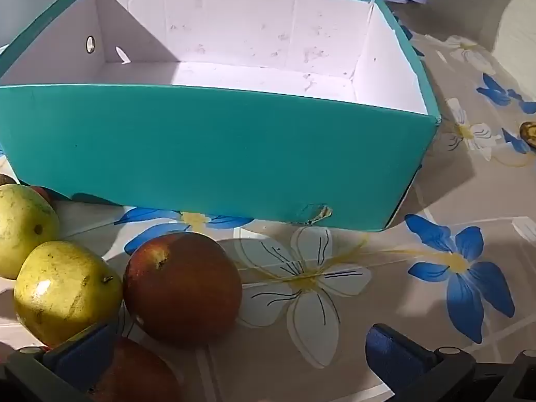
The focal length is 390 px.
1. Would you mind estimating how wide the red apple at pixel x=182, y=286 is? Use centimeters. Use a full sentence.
The true width of the red apple at pixel x=182, y=286 is 6.3 centimeters.
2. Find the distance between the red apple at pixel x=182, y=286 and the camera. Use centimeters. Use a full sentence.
From the viewpoint of this photo, the red apple at pixel x=182, y=286 is 19.3 centimeters away.
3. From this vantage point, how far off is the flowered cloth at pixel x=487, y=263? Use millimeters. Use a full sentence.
The distance between the lens and the flowered cloth at pixel x=487, y=263 is 264 millimeters.
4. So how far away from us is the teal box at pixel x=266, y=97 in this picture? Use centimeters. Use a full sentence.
Seen from the camera, the teal box at pixel x=266, y=97 lies at a depth of 18.7 centimeters.
